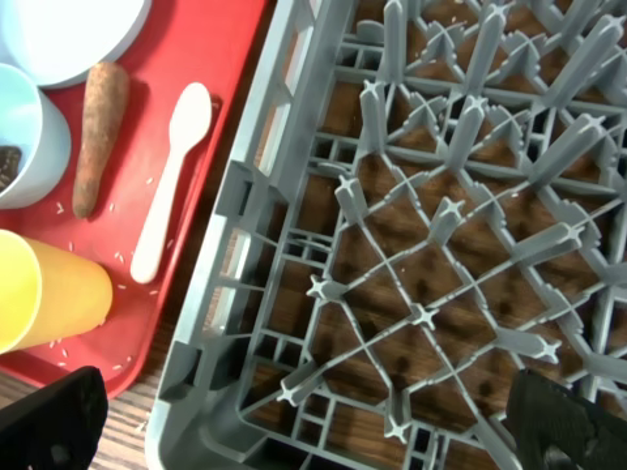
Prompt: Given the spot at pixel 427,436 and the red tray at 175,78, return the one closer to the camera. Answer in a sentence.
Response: I'd say the spot at pixel 427,436.

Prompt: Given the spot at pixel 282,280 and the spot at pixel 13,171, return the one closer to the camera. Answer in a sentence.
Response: I'd say the spot at pixel 282,280.

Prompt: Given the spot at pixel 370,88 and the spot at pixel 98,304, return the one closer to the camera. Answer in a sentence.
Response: I'd say the spot at pixel 370,88.

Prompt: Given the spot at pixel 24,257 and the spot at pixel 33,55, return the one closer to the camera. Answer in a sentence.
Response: I'd say the spot at pixel 24,257.

